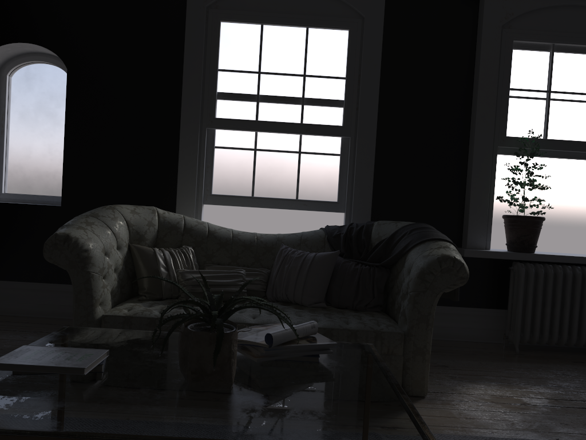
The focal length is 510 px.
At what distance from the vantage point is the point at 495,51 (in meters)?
4.77

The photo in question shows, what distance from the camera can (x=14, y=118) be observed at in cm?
519

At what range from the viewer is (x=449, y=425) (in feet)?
9.50

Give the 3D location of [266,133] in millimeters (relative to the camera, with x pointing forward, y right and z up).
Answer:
(4872, -250, 924)

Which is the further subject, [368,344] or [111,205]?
[111,205]

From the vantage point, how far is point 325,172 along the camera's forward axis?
4897 millimetres

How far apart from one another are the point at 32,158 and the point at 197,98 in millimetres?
1908

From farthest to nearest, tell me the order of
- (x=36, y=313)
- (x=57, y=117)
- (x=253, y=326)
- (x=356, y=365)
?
(x=57, y=117)
(x=36, y=313)
(x=253, y=326)
(x=356, y=365)

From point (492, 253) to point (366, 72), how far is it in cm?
205

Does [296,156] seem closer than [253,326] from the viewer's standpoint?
No

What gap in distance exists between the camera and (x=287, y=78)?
15.8 feet

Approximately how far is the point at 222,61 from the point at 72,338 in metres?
3.35

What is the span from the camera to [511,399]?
3399 millimetres

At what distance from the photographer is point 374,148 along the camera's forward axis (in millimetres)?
4783

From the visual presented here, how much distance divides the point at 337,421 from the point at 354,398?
21 cm

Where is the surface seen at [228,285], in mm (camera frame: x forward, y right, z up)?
(3812, -484, -412)

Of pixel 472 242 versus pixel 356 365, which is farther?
pixel 472 242

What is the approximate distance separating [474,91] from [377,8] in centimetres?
121

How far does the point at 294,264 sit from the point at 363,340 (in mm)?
899

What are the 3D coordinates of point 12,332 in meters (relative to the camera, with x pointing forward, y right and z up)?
(4.30, -2.38, -0.87)

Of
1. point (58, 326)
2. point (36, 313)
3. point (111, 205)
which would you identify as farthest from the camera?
point (36, 313)

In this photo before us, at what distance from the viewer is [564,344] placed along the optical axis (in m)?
4.76

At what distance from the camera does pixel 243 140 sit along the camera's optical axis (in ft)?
16.0
